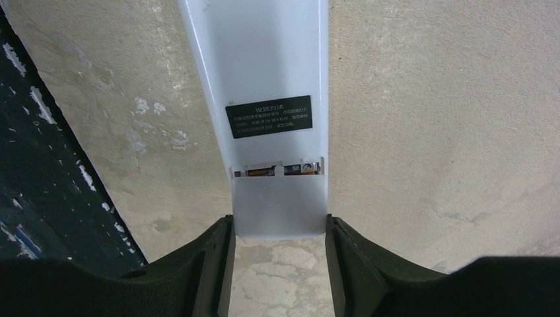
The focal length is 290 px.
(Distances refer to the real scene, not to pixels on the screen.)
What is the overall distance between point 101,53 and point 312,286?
0.780 ft

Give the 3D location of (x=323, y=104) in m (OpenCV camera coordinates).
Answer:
(0.017, -0.026, 0.127)

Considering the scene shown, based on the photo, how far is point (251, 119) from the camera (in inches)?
5.01

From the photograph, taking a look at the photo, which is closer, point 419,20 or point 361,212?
point 419,20

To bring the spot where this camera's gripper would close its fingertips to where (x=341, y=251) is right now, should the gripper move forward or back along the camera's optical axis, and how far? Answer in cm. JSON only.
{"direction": "back", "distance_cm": 4.9}

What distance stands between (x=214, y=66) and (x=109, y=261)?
180 mm

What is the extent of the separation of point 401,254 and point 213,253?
0.655 ft

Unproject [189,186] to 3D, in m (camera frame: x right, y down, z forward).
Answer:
(-0.058, 0.015, 0.174)

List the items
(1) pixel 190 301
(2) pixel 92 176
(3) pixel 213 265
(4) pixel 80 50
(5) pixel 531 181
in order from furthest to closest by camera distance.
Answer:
(5) pixel 531 181, (2) pixel 92 176, (4) pixel 80 50, (3) pixel 213 265, (1) pixel 190 301

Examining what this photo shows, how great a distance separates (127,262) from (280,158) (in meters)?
0.160

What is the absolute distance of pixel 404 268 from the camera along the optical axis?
0.229ft

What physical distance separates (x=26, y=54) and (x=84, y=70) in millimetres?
22

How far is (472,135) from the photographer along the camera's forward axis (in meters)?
0.166

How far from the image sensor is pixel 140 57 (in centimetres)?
12.4

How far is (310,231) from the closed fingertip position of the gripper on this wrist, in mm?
18

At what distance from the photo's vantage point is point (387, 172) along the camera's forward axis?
0.179 meters

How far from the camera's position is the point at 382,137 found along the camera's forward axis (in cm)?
16.2

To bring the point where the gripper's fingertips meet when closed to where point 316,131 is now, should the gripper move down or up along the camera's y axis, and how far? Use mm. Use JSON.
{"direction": "up", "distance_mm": 40}

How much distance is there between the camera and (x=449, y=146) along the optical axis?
0.170 m

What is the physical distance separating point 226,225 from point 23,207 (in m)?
0.144

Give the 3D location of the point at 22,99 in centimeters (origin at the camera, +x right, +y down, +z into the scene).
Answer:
(-11.9, -2.9, 12.9)

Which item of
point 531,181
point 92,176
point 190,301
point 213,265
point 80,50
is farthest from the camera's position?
point 531,181

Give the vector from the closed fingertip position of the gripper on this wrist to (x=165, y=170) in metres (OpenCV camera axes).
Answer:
(-0.067, -0.021, 0.016)

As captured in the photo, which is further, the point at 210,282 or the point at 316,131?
the point at 316,131

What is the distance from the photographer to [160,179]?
169 millimetres

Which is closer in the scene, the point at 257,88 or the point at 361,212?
the point at 257,88

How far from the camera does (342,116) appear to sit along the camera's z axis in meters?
0.151
